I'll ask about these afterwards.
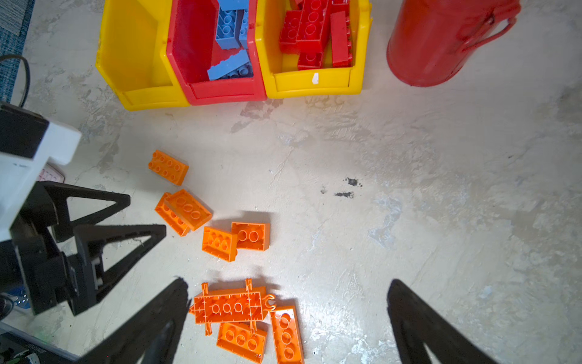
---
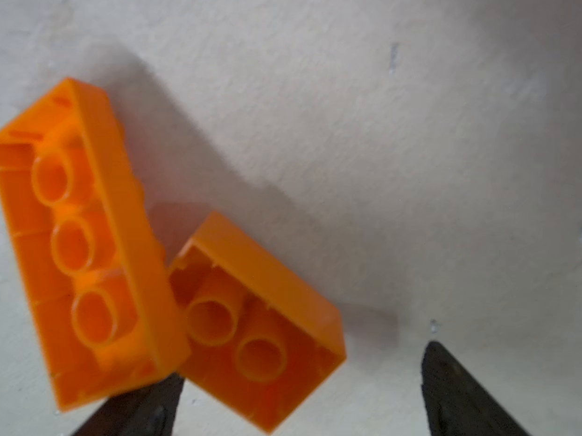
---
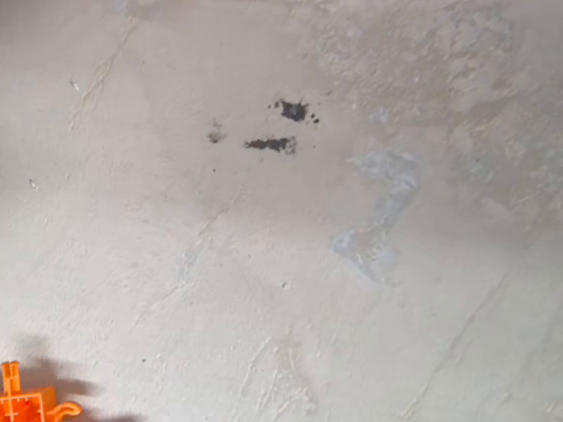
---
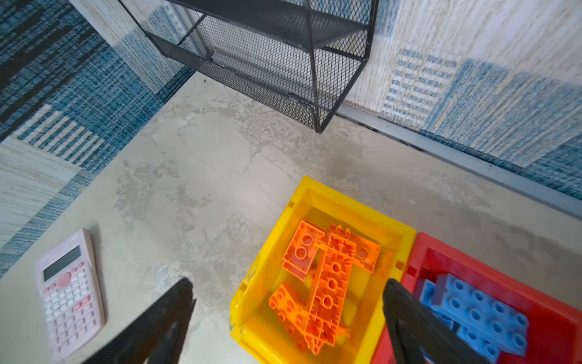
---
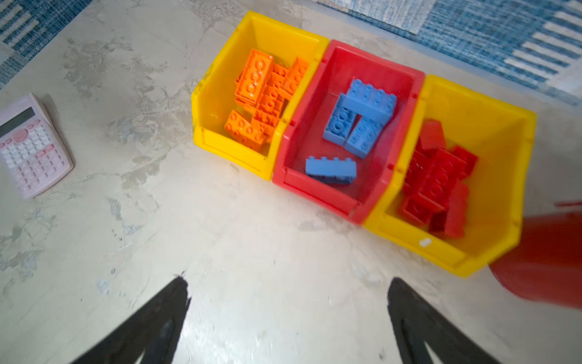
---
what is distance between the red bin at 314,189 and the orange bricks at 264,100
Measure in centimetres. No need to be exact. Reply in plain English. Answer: About 13 cm.
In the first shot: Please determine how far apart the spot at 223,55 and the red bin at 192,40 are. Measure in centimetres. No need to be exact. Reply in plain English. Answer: I'd say 5 cm.
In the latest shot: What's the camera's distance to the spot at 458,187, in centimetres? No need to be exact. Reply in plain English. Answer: Roughly 25 cm from the viewpoint.
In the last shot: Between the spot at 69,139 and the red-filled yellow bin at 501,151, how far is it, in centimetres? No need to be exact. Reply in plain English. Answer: Just about 60 cm.
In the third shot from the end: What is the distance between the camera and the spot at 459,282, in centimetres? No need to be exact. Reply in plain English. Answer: The depth is 28 cm.
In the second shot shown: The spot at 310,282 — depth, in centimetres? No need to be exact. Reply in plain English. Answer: The camera is 10 cm from the spot at 310,282.
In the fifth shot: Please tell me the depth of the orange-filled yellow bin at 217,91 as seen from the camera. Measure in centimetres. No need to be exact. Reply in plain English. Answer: Roughly 27 cm from the viewpoint.
